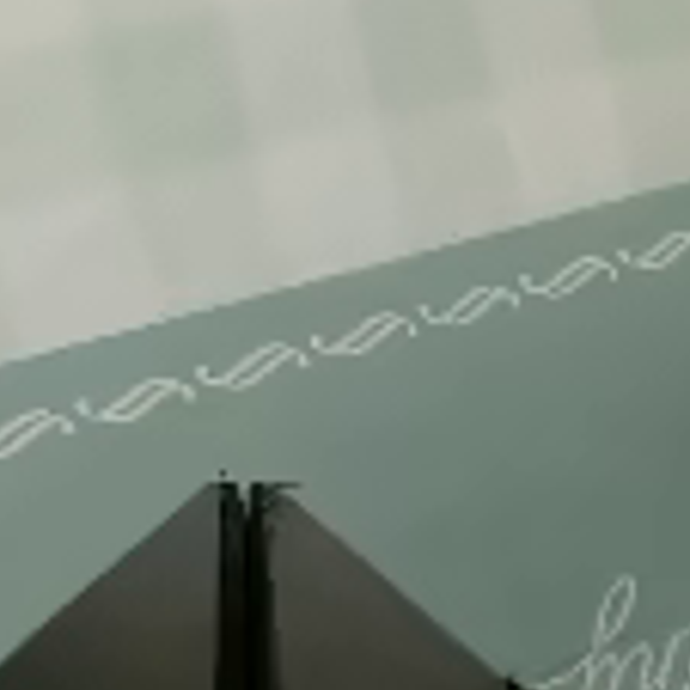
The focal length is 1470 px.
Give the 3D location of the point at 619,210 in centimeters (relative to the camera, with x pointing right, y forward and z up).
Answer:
(8.3, 44.7, 4.1)

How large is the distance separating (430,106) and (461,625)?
150 mm

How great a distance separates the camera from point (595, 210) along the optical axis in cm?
44.4

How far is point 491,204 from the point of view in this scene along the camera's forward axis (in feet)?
1.412

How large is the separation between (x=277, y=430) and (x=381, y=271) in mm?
54

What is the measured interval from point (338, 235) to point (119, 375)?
74mm

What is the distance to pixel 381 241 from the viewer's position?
1.368 ft

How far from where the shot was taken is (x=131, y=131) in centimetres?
38.8

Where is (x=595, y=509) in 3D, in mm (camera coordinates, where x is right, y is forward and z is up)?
(74, 444, -49)

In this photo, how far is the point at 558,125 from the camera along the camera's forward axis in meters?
0.439

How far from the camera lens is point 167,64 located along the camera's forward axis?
39.2 cm

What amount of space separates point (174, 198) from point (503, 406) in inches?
4.54

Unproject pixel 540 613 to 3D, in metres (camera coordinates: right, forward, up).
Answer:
(0.057, 0.436, -0.079)

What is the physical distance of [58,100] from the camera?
0.380 metres

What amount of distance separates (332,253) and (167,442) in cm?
7.1

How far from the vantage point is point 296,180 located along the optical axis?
40.6 cm

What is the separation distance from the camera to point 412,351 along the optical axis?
1.380ft

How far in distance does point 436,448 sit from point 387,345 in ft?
0.110
